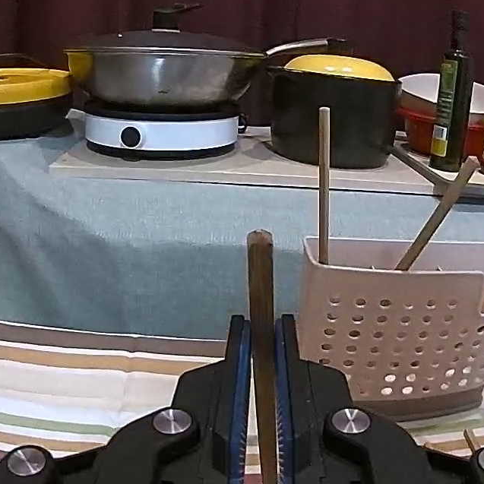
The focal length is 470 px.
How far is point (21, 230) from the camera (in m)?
0.557
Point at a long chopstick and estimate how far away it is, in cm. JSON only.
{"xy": [454, 188], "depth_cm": 28.9}
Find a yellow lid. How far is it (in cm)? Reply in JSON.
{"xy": [336, 65], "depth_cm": 69.3}
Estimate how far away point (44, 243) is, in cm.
56.0
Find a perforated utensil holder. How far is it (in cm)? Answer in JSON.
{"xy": [412, 340], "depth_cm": 34.8}
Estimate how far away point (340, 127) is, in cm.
71.2
